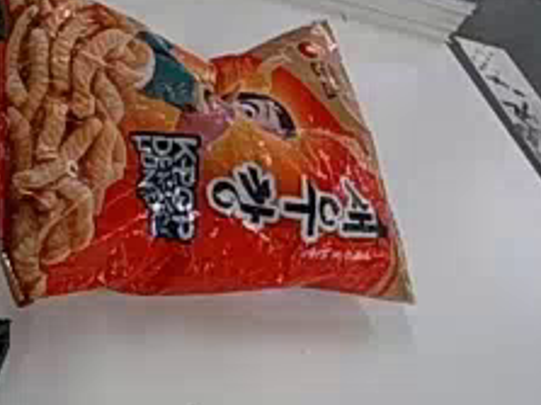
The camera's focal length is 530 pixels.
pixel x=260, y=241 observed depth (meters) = 0.22
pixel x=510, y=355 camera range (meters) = 0.34
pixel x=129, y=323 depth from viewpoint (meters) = 0.23
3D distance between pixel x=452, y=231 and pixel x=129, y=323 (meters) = 0.25
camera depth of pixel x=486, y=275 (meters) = 0.38
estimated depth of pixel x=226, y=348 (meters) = 0.25
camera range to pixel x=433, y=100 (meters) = 0.48
